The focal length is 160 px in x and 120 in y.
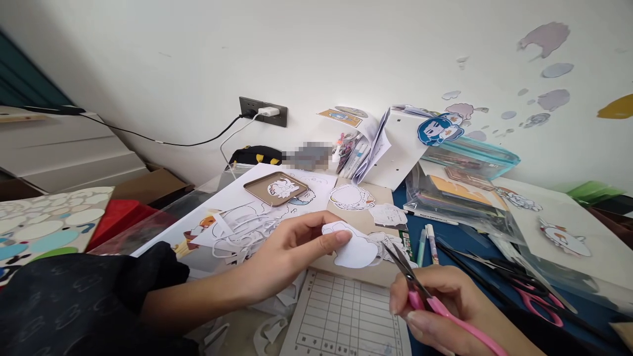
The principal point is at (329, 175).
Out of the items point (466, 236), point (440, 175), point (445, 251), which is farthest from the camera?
point (440, 175)

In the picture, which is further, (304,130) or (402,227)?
(304,130)

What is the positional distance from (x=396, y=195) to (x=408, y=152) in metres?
0.149

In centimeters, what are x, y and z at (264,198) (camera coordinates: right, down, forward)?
(-12.7, 6.0, 30.6)

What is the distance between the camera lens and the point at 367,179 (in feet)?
1.288

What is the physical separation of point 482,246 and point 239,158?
2.545ft

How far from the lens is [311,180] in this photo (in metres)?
0.377

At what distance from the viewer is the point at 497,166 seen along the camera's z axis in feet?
1.279

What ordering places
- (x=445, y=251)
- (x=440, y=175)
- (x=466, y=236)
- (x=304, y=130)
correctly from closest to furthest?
(x=445, y=251), (x=466, y=236), (x=440, y=175), (x=304, y=130)

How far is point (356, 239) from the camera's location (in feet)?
0.455

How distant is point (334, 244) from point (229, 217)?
0.687ft

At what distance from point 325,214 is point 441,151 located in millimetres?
408

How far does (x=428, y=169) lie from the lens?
0.384 metres

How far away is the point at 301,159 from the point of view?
1.314 feet

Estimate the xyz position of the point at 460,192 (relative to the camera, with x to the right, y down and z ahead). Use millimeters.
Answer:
(266, 45, 320)

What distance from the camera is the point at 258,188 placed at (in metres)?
0.330

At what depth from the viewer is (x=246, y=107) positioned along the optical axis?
0.531m

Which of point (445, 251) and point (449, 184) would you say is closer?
point (445, 251)

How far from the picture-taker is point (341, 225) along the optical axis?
0.147 m

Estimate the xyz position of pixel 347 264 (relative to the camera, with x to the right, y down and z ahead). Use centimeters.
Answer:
(1.6, 10.5, 14.0)

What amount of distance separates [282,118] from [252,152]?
0.683 feet

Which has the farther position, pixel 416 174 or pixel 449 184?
pixel 416 174

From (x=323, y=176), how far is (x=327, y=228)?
0.253 m
